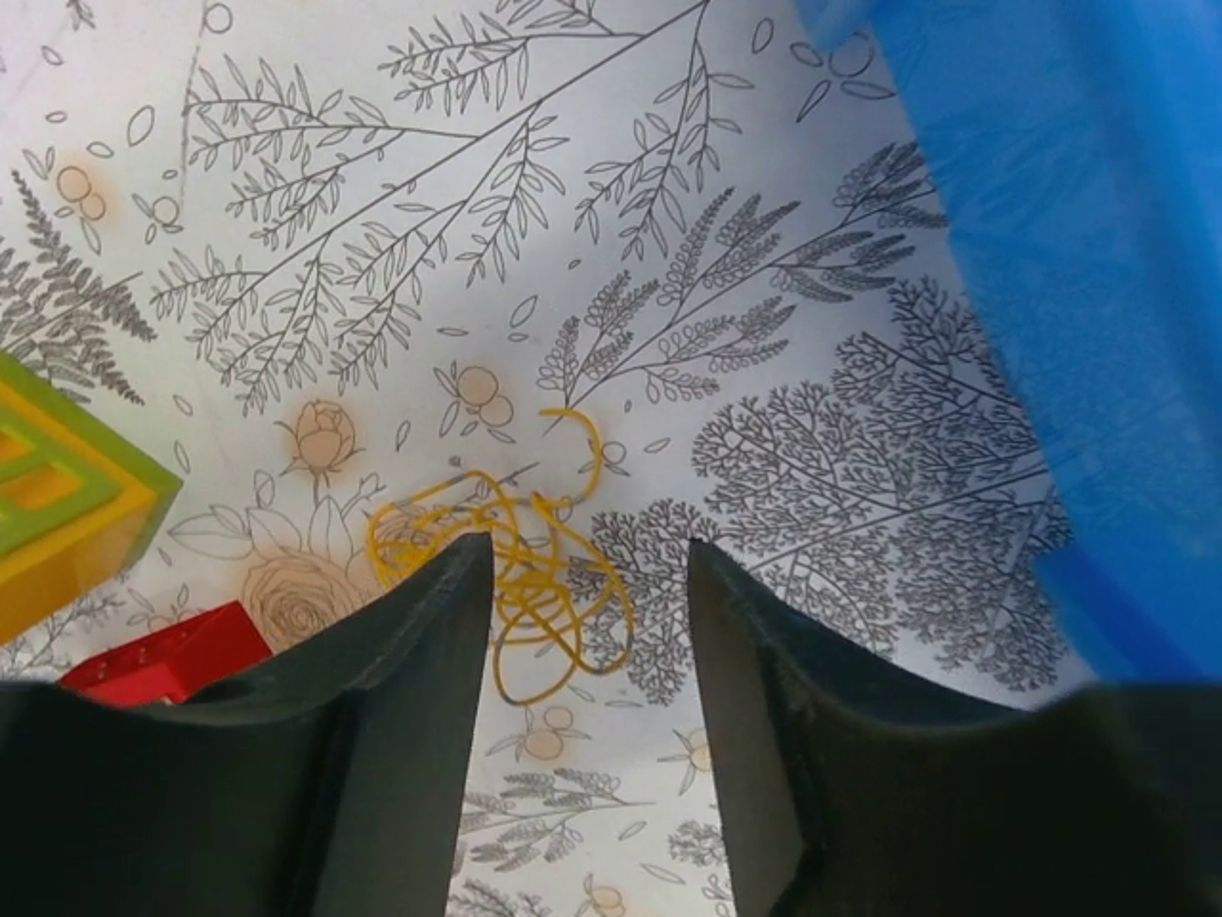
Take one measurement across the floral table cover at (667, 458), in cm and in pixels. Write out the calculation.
True size ≈ 22.2 cm
Endpoints: (161, 458), (1041, 458)
Size in the image = 1041 − 161 = 880 px
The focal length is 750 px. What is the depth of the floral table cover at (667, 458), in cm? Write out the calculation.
Distance = focal length × true size / size in the image = 750 × 22.2 / 880 = 18.9 cm
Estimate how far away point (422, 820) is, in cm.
9.5
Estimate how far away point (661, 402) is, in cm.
17.6
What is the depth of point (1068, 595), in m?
0.163
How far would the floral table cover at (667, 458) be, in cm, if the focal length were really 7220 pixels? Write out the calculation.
Distance = focal length × true size / size in the image = 7220 × 22.2 / 880 = 182.1 cm
